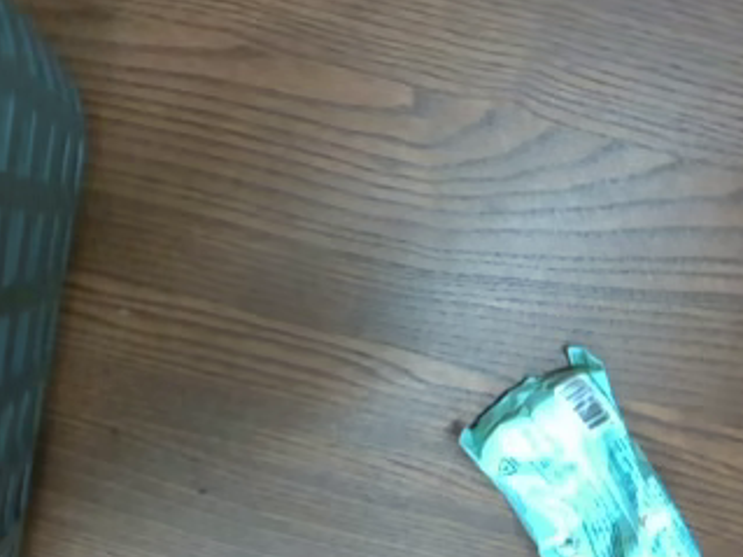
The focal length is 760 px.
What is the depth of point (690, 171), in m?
0.362
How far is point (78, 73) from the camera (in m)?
0.358
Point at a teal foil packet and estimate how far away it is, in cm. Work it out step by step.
Pixel: (583, 499)
Opposite edges: (524, 529), (644, 453)
Apparent size = √((644 - 524)² + (529 - 453)²) = 142 px
True size ≈ 6.7 cm
Depth = focal length × true size / apparent size = 760 × 6.7 / 142 = 35.9 cm
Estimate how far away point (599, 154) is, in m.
0.362
